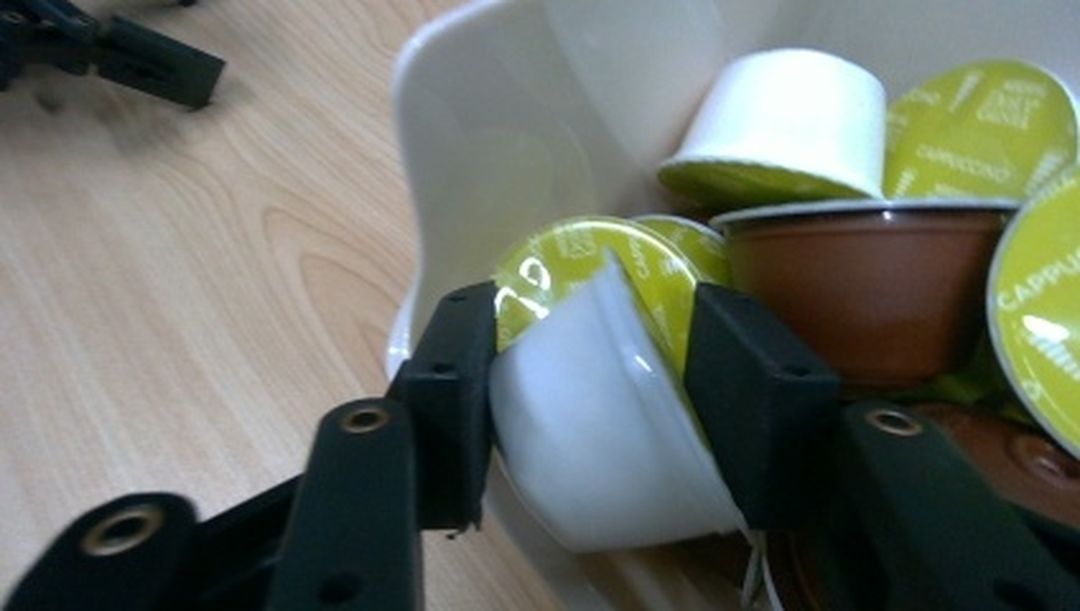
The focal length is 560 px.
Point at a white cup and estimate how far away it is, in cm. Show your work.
Location: (610, 464)
Endpoints: (507, 476), (679, 392)
Apparent span = √((679 - 507)² + (476 - 392)²) = 191 px
Actual span ≈ 2.9 cm
Distance = focal length · actual span / apparent span = 560 · 2.9 / 191 = 8.5 cm
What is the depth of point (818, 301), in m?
0.078
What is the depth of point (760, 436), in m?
0.072
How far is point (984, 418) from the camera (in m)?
0.070
